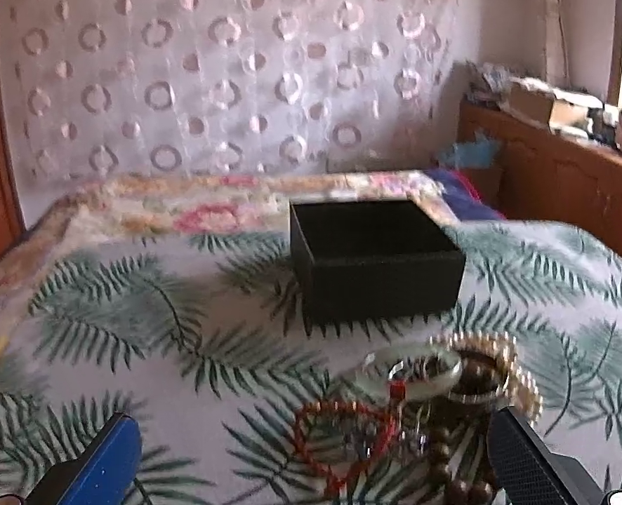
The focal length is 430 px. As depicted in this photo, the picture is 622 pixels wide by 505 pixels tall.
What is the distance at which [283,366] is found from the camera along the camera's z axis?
0.974ft

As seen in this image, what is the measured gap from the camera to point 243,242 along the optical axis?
1.520 ft

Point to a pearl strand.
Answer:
(517, 369)

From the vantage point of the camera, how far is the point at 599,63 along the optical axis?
1624 mm

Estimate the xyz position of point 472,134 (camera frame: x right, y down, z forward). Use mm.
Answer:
(864, -653, 2169)

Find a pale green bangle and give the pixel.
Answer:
(411,369)

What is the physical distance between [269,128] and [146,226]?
1.131 meters

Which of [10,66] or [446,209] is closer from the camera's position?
[446,209]

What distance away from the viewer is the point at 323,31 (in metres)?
1.943

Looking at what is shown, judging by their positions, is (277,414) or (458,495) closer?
(458,495)

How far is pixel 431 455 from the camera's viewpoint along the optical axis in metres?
0.218

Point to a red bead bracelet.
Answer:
(341, 442)

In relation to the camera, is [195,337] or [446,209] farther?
[446,209]

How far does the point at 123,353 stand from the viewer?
0.302 meters

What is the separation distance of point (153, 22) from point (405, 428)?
210.6 cm

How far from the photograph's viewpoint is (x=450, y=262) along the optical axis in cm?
32.9

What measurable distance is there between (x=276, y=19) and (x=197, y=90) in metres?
0.512

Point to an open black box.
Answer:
[371, 256]

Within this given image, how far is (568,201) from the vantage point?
4.985 ft

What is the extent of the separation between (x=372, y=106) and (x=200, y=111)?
2.858 feet

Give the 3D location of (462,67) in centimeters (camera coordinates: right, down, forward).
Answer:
(82.3, -103.7, 213.4)
